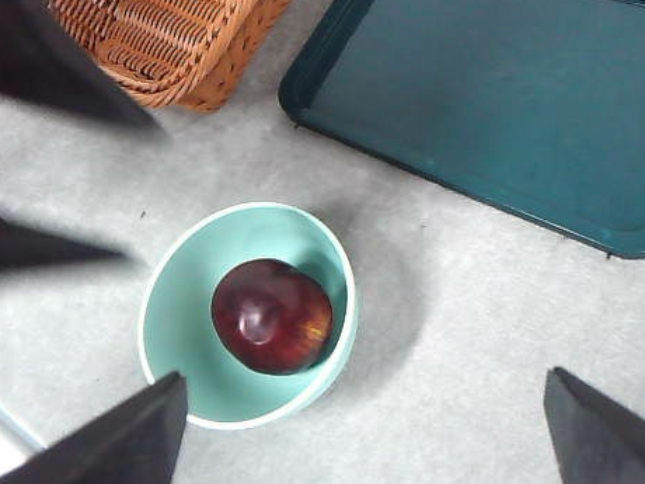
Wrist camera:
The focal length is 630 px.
Where in the image do you see the dark green tray, and how far from the camera (in mm)? (Use "missing" if it's out of view.) column 529, row 86, 376 mm
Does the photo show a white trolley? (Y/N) N
